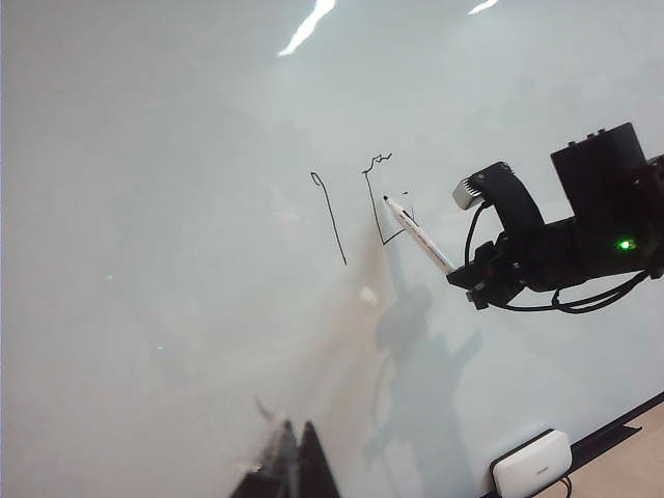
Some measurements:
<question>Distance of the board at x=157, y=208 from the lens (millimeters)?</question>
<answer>485</answer>
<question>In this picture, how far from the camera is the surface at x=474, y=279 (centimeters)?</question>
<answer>44.6</answer>
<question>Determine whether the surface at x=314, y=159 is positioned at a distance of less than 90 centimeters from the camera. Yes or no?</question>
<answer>yes</answer>
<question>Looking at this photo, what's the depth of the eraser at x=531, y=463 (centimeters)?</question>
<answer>67.2</answer>
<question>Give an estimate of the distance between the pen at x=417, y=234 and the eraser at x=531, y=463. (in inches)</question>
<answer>15.3</answer>
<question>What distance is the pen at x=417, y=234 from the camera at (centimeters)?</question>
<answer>54.8</answer>
